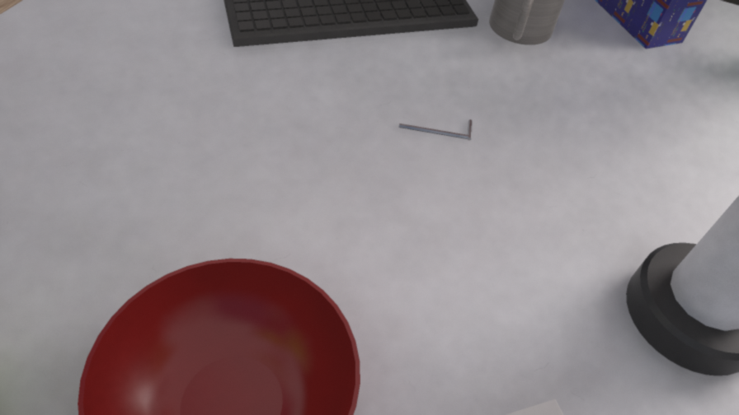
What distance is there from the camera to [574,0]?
81.0 centimetres

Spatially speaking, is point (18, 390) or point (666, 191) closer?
point (18, 390)

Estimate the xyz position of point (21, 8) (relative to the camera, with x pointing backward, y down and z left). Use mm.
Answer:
(-690, -231, 405)

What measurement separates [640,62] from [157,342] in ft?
2.085

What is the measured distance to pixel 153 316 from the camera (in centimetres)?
41.5

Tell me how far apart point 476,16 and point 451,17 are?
3.2 cm

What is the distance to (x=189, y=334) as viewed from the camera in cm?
43.2

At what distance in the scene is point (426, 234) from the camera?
52.9 cm

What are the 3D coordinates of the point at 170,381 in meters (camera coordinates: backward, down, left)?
(-0.417, 0.122, 0.140)

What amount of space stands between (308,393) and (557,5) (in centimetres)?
53.4

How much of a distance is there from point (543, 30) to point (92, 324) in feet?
1.920

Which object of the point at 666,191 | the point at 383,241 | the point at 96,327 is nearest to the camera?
the point at 96,327

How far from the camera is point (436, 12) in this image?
730 millimetres

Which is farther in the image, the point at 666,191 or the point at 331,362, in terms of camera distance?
the point at 666,191

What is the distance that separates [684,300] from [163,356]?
0.391m

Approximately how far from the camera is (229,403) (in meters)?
0.413

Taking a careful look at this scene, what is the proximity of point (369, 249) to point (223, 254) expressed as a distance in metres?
0.124

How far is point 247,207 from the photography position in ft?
1.742

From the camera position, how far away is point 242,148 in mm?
577

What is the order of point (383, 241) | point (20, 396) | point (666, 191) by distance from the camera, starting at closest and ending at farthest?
point (20, 396)
point (383, 241)
point (666, 191)

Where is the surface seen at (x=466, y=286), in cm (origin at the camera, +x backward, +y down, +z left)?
(-49.7, 6.6, -8.1)

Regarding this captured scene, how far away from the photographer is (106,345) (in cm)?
38.5

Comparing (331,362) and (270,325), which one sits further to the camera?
(270,325)
